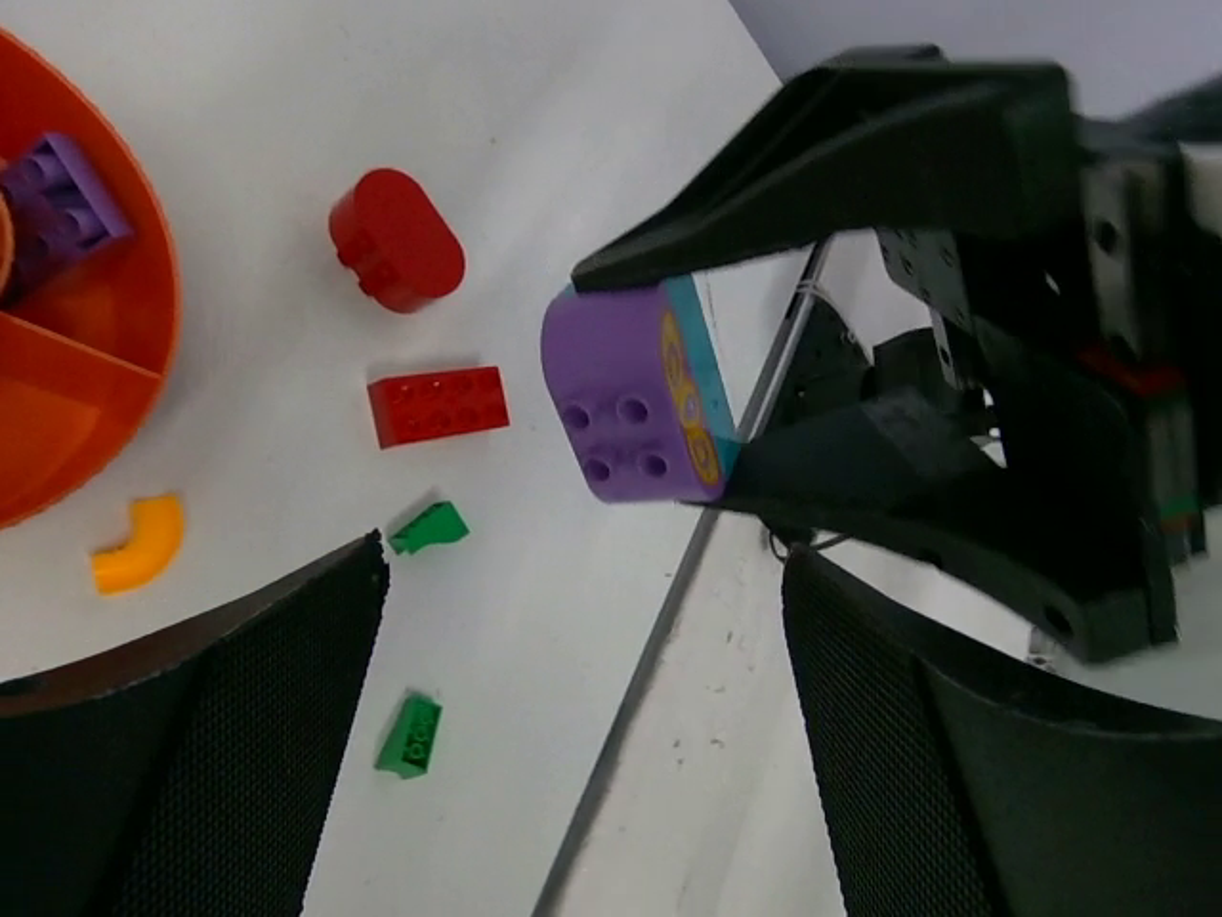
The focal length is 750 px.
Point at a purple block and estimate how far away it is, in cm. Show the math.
Position in the image: (634, 405)
Edges: (609, 295), (666, 499)
Size in the image = sqrt((666 - 609)**2 + (499 - 295)**2) = 212 px
True size ~ 5.3 cm
Distance from the camera = focal length * true size / size in the image = 750 * 5.3 / 212 = 18.8 cm
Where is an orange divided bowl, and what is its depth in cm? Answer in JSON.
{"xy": [79, 421], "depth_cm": 25.7}
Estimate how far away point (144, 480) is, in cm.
29.0
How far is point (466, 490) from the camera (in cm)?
38.3
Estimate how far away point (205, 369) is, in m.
0.308
